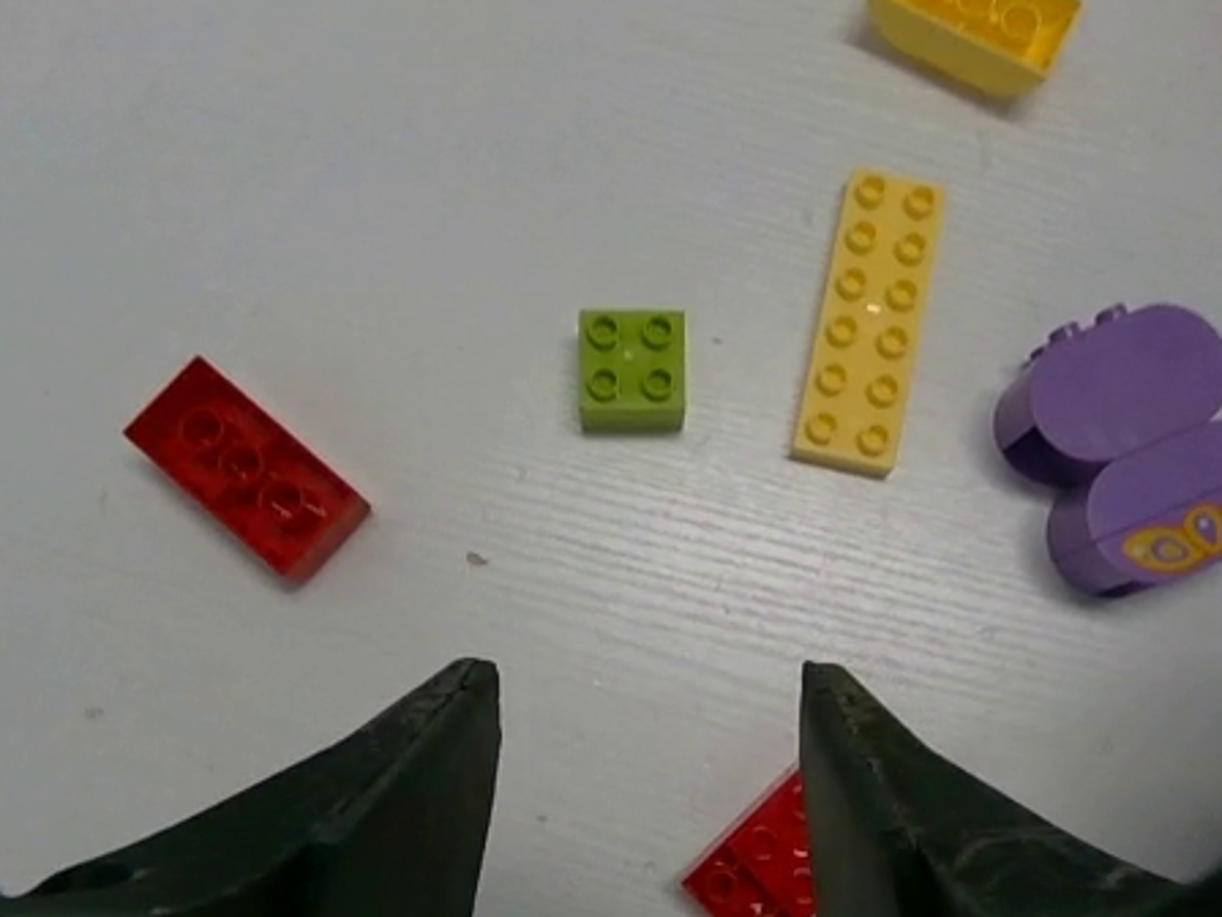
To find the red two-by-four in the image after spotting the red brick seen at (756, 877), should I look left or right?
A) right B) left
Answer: B
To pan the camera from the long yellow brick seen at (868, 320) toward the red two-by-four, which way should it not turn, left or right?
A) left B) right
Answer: B
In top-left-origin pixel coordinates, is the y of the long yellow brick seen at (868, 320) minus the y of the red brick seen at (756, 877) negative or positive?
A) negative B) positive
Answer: A
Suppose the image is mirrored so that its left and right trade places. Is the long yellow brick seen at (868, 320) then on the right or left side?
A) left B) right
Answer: A
